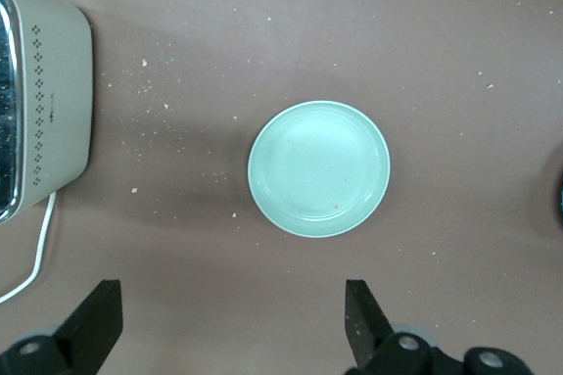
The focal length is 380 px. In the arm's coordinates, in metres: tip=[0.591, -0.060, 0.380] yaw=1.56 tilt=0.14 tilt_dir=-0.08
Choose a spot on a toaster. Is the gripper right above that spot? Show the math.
Toaster: pixel (17, 56)
Going straight down, the gripper lands at: (254, 127)
Error right in the picture ≈ -0.213 m
Error up in the picture ≈ 0.103 m
Picture right, in the arm's axes = (cos(yaw), sin(yaw)) = (cos(1.56), sin(1.56)) = (0.011, 1.000)
Picture up, in the arm's axes = (-sin(yaw), cos(yaw)) = (-1.000, 0.011)
Move = error right * picture right + error up * picture up = -0.213 * (0.011, 1.000) + 0.103 * (-1.000, 0.011) = (-0.105, -0.212) m
New position = tip + move = (0.591, -0.060) + (-0.105, -0.212) = (0.486, -0.272) m
Distance to move = sqrt((-0.105)^2 + (-0.212)^2) = 0.237 m
Lined up (within 0.02 m)? 0.237 >= 0.02, so no
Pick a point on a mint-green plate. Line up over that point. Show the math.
Mint-green plate: pixel (319, 160)
Going straight down, the gripper lands at: (254, 127)
Error right in the picture ≈ 0.093 m
Error up in the picture ≈ -0.048 m
Picture right, in the arm's axes = (cos(yaw), sin(yaw)) = (cos(1.56), sin(1.56)) = (0.011, 1.000)
Picture up, in the arm's axes = (-sin(yaw), cos(yaw)) = (-1.000, 0.011)
Move = error right * picture right + error up * picture up = 0.093 * (0.011, 1.000) + (-0.048) * (-1.000, 0.011) = (0.049, 0.092) m
New position = tip + move = (0.591, -0.060) + (0.049, 0.092) = (0.640, 0.032) m
Distance to move = sqrt(0.049^2 + 0.092^2) = 0.104 m
Lined up to begin with (within 0.02 m)? 0.104 >= 0.02, so no
